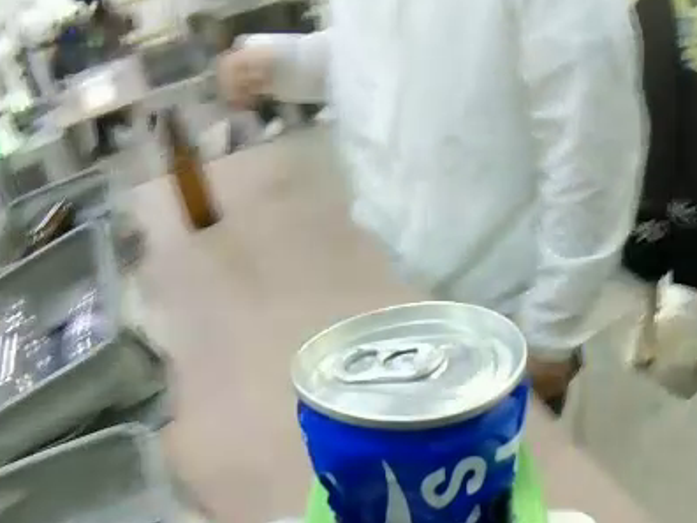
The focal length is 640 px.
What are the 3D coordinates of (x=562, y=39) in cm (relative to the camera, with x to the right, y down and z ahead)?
(21.2, -22.9, 59.3)

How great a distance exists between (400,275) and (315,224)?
0.652 feet

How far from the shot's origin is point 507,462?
4.35 inches

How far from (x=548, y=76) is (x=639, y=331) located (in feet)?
4.733

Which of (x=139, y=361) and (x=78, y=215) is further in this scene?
(x=78, y=215)

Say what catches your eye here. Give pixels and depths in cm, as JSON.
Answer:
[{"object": "blue can", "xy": [416, 472], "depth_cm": 10.6}]

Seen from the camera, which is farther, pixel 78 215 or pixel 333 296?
pixel 78 215

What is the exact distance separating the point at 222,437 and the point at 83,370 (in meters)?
0.146

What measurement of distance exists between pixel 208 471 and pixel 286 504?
0.294 ft

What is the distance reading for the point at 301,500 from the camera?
19.54 inches

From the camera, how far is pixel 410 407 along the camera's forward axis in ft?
0.350

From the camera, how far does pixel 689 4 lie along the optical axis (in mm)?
1179

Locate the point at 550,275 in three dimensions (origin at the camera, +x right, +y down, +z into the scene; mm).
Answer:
(237, 15, 722)

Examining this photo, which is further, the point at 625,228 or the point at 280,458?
the point at 625,228

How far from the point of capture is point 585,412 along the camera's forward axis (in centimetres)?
161.5

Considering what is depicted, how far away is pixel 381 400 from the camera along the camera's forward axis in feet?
0.360

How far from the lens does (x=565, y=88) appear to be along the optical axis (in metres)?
0.617

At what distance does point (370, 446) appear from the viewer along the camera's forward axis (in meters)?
0.107
